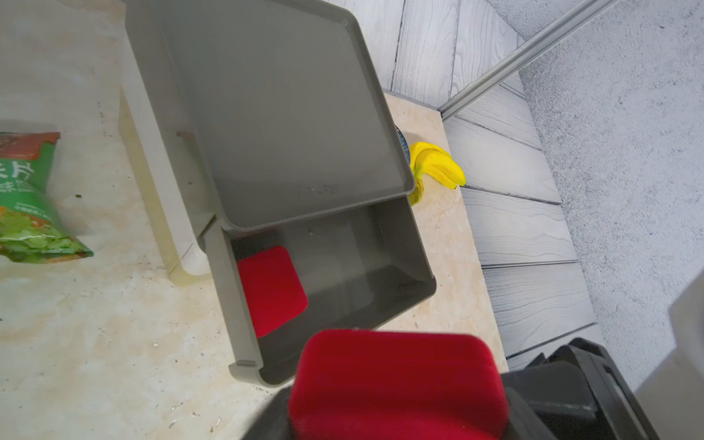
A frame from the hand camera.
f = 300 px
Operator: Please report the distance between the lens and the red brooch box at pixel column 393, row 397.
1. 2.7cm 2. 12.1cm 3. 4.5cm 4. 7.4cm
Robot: 4.
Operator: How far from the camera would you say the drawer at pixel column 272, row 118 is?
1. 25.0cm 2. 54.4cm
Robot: 1.
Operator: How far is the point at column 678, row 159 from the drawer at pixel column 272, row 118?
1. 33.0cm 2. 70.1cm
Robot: 2.
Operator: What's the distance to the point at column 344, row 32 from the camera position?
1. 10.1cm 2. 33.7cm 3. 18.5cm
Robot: 2.
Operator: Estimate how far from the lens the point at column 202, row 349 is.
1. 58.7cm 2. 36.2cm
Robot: 2.
